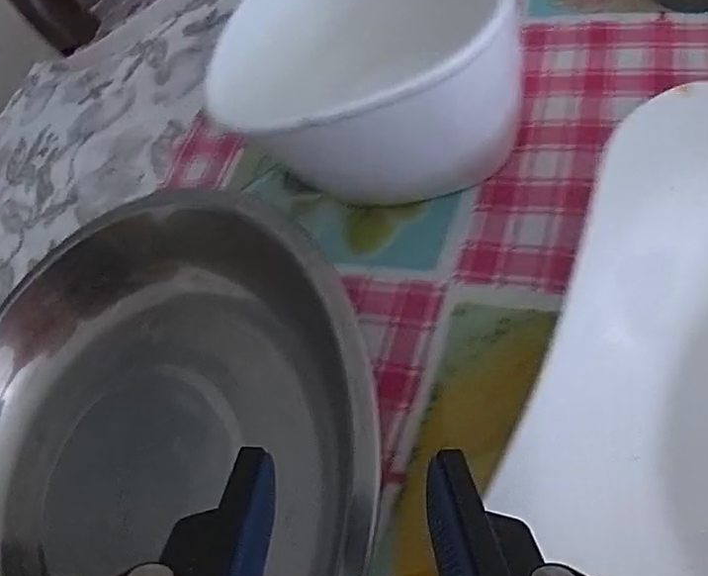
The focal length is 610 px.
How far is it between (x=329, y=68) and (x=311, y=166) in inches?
2.99

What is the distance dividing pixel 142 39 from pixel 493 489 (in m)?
0.418

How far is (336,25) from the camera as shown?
234mm

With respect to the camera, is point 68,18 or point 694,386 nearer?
point 694,386

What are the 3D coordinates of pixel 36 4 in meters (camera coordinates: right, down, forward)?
(-0.248, -0.225, 0.393)

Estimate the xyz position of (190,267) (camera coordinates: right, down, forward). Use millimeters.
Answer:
(-62, -8, 224)

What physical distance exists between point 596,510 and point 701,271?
0.223 ft

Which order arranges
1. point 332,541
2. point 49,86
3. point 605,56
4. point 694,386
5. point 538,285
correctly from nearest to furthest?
point 694,386, point 332,541, point 538,285, point 605,56, point 49,86

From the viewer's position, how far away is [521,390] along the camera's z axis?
161 mm

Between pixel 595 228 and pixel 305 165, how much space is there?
93 millimetres

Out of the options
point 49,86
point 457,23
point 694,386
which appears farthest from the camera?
point 49,86

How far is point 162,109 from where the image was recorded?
1.093 ft

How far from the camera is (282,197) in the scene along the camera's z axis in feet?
0.802

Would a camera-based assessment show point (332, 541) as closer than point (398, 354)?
Yes

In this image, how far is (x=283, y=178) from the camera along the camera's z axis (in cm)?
25.0

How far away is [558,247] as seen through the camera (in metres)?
0.178

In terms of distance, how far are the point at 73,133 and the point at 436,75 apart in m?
0.327

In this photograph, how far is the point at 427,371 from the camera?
0.582ft

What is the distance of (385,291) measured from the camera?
19.8cm

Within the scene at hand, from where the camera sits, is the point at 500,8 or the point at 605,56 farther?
the point at 605,56

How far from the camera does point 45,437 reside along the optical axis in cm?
23.9

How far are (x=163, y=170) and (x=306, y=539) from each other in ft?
0.679

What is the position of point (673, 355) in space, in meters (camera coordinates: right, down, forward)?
(0.081, 0.017, 0.138)
